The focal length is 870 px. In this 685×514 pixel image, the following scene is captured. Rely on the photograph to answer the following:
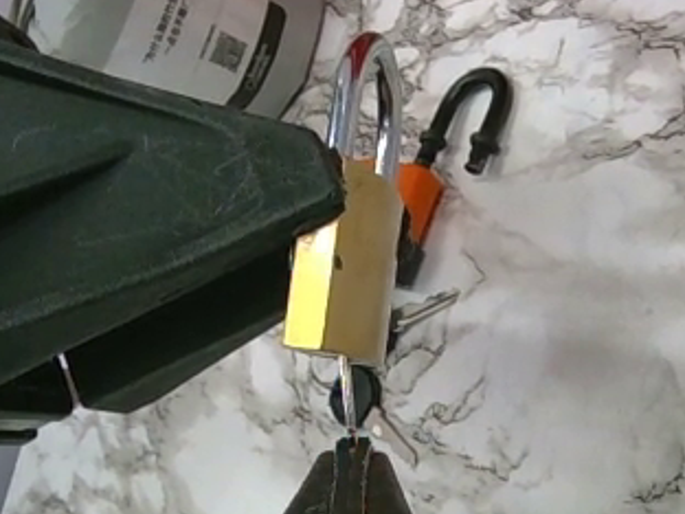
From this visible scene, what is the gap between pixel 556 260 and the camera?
0.872 feet

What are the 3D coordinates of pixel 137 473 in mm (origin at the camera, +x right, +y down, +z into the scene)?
(-108, 114, 452)

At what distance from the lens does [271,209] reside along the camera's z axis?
0.439 feet

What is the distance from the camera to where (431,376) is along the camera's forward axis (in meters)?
0.294

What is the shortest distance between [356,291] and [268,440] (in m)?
0.236

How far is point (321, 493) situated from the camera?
0.398ft

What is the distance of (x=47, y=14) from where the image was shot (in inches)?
15.36

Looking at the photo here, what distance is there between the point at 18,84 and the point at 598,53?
0.191m

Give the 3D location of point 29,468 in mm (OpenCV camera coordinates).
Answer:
(-213, 144, 585)

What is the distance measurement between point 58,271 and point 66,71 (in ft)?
0.106

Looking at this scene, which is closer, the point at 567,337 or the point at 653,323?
the point at 653,323

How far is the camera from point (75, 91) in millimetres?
147

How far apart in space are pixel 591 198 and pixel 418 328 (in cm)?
7.9

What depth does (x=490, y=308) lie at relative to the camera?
0.926ft

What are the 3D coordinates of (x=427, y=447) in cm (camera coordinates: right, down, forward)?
(2.9, 6.4, 28.6)

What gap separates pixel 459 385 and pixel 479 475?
3.3 centimetres

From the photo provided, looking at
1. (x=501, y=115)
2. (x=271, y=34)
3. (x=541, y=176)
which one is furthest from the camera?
(x=271, y=34)

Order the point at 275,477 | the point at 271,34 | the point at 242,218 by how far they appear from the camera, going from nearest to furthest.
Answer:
the point at 242,218 < the point at 275,477 < the point at 271,34

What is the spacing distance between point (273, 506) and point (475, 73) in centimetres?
18.6

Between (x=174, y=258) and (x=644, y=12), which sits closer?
(x=174, y=258)

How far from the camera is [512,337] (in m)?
0.271

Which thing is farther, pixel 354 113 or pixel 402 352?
pixel 402 352

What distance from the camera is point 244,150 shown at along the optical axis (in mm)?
137
